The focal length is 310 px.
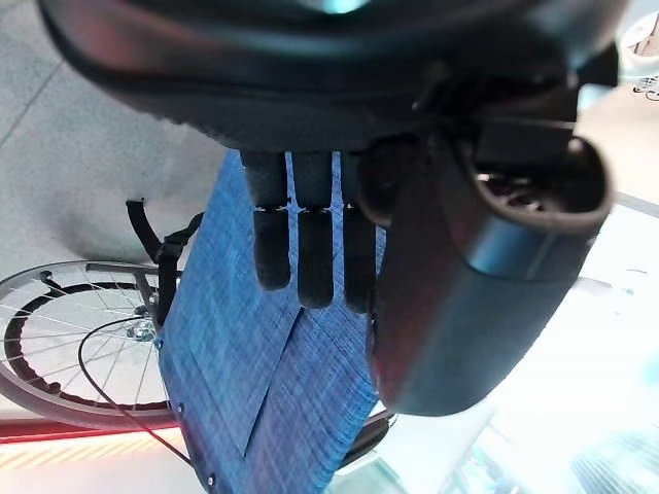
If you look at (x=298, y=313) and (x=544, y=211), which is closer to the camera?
(x=544, y=211)

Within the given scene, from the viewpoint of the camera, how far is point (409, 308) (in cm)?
6.2

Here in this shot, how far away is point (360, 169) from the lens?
86 mm

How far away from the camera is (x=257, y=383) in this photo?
0.42 m

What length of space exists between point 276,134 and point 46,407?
742 mm

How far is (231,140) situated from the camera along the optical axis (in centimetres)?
7.4

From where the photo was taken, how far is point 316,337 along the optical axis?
1.161ft

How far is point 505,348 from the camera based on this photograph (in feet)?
0.18

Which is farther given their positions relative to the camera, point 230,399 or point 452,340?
point 230,399

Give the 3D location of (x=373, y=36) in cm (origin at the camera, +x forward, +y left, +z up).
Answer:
(4.4, -0.4, 3.1)

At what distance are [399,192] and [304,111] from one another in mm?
25

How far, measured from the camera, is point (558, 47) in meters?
0.04

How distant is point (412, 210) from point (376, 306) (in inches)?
1.03

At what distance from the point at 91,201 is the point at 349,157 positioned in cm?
79.9

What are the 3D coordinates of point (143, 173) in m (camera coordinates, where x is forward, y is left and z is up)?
(0.697, 0.448, 0.189)

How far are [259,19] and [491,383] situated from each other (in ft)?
0.23

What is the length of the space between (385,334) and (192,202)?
85.1cm

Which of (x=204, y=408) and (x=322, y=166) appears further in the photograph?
(x=204, y=408)

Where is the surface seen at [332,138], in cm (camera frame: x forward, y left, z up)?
(7.4, 0.3, 2.8)

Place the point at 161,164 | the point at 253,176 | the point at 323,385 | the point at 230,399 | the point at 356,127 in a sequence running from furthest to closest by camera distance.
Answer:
1. the point at 161,164
2. the point at 230,399
3. the point at 323,385
4. the point at 253,176
5. the point at 356,127

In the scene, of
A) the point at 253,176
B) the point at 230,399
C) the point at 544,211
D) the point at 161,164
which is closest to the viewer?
the point at 544,211

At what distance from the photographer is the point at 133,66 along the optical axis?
47 millimetres

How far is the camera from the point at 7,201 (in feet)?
1.96
